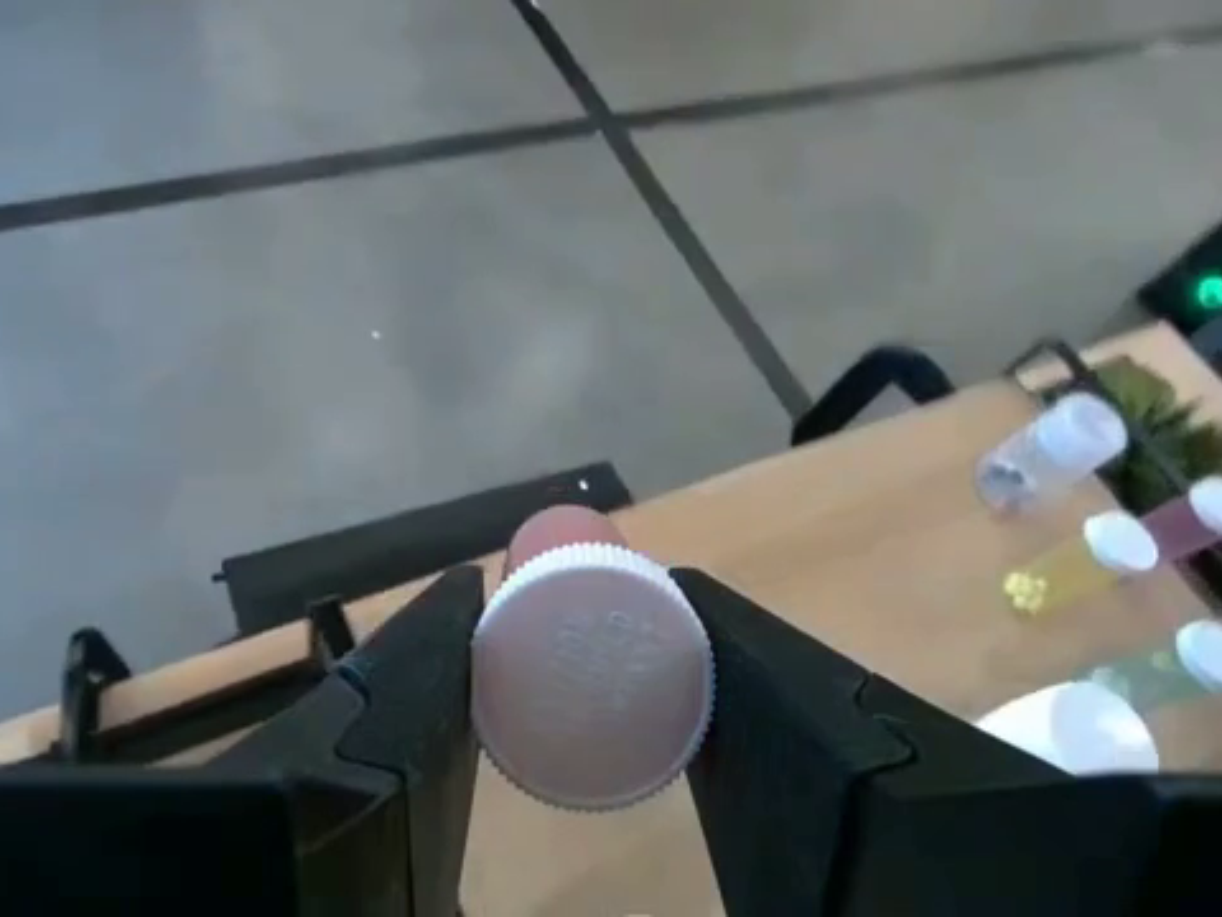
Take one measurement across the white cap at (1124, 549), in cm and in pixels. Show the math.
True span ≈ 2.6 cm
Opposite edges: (1105, 512), (1135, 571)
Span in the image = √((1135 - 1105)² + (571 - 512)²) = 66 px
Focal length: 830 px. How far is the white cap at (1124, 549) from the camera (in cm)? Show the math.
Distance from the camera = focal length · true span / span in the image = 830 · 2.6 / 66 = 32.7 cm
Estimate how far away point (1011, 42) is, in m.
2.737
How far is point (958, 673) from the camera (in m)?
0.361
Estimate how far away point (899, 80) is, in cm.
249.8
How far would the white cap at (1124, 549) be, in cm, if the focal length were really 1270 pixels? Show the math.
Distance from the camera = focal length · true span / span in the image = 1270 · 2.6 / 66 = 50.0 cm
